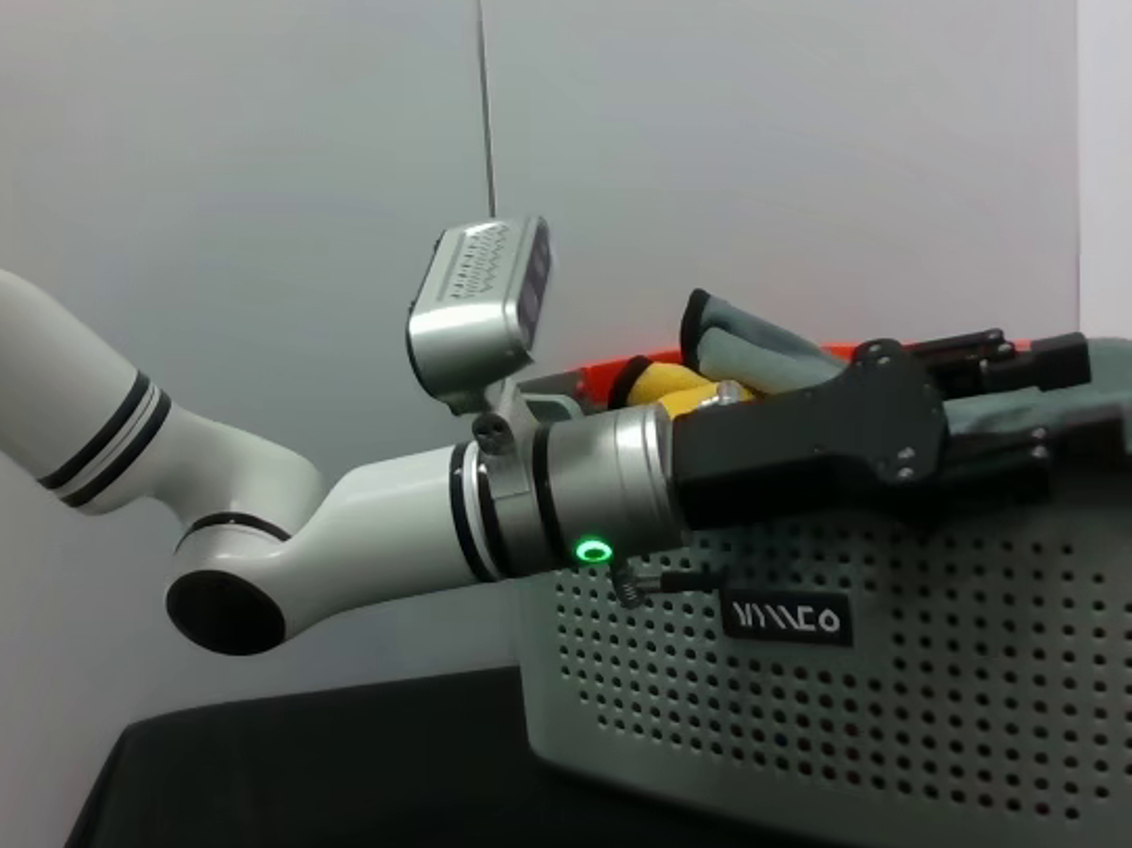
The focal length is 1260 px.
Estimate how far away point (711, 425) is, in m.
0.478
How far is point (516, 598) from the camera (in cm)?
62.5
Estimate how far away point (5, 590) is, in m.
0.738
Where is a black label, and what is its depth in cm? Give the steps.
Pixel: (800, 617)
Edges: (724, 613), (851, 620)
Size in pixels = sqrt((851 - 724)**2 + (620 - 613)**2) = 127 px
True size ~ 5.4 cm
Distance = focal length * true size / size in pixels = 1260 * 5.4 / 127 = 53.6 cm
